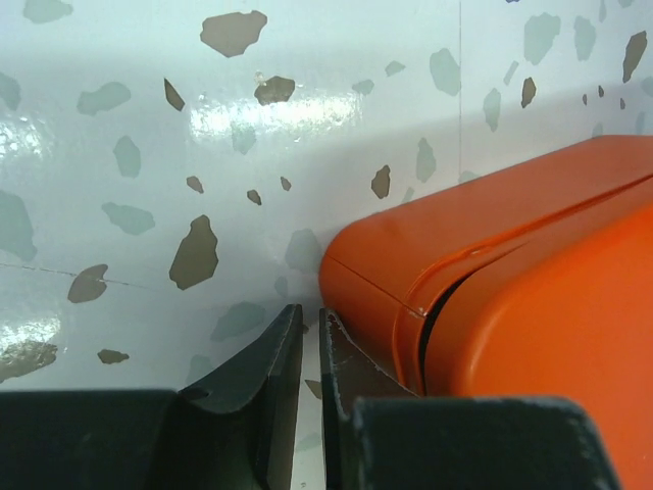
[request] Is the spot at (117, 61) nearer to the camera than the spot at (602, 31), or the other way round?
[reply] The nearer one is the spot at (117, 61).
[request] Say whether the spot at (114, 138) is located less than 7.4 centimetres from the camera that shot this. Answer yes or no.
[reply] no
[request] What distance is the spot at (141, 54) from the camera at?
[reply] Looks like 11.1 centimetres.
[request] What is the distance between the camera and the spot at (109, 204)?
[reply] Somewhere near 11.7 centimetres.
[request] What is the distance between the camera and the spot at (547, 458)?
[reply] The camera is 3.0 centimetres from the spot at (547, 458).
